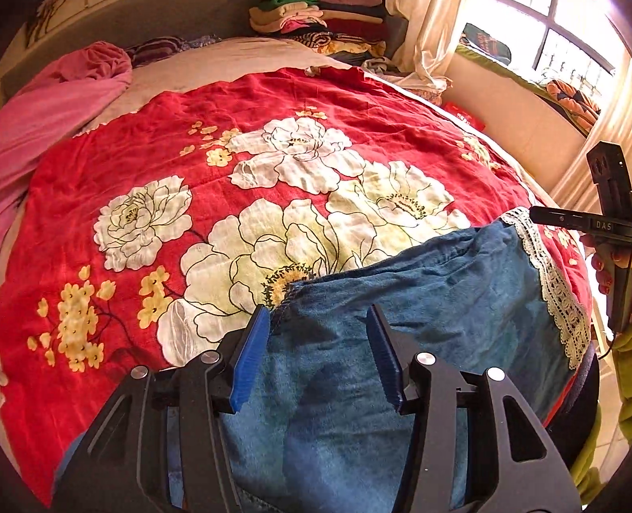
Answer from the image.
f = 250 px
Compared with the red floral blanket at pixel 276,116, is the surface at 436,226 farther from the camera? nope
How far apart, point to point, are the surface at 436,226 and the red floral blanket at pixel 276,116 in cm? around 26.6 centimeters
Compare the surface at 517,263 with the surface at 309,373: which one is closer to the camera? the surface at 309,373
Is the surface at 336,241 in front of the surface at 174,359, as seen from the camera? nope
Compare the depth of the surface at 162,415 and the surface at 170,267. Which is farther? the surface at 170,267
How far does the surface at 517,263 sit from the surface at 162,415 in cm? around 27.1 centimeters
